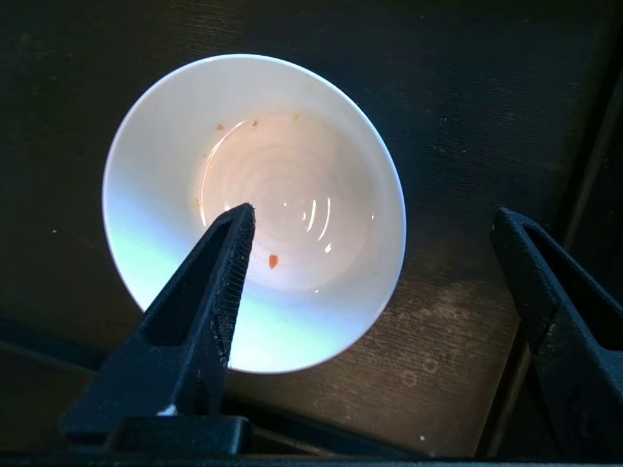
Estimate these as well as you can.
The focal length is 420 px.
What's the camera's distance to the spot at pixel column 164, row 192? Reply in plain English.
From where the picture was taken, the spot at pixel column 164, row 192 is about 19.6 cm away.

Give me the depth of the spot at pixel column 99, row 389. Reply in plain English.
The distance between the lens and the spot at pixel column 99, row 389 is 6.9 cm.

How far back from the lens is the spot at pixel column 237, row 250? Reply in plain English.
The camera is separated from the spot at pixel column 237, row 250 by 10.3 cm.

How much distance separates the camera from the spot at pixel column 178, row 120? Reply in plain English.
The camera is separated from the spot at pixel column 178, row 120 by 18.4 cm.

